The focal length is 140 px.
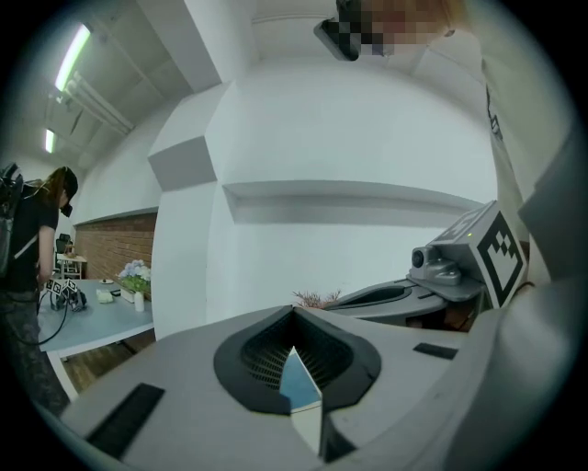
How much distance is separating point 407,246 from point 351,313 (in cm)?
77.0

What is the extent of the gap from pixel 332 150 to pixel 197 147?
1.910 feet

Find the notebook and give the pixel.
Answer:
(296,382)

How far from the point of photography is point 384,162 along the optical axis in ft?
1.745

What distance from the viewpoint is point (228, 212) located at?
64.4 centimetres

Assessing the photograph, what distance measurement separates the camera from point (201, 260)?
19.37 inches

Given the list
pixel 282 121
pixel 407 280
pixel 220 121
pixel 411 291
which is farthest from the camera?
pixel 282 121

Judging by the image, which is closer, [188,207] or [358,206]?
[188,207]

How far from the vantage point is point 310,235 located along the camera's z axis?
2.192ft

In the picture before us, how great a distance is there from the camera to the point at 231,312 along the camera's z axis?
2.054 ft

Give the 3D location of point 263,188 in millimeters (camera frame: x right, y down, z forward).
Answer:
(-146, -223, 619)

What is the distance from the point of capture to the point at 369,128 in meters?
0.566

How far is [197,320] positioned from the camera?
45.3 cm

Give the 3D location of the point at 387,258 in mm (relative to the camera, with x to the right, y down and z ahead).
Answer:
(470, 113, 622)

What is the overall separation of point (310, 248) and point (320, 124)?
63.1 centimetres

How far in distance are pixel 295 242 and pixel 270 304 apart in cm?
32.5

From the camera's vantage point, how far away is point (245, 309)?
24.72 inches

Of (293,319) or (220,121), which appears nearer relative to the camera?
(293,319)
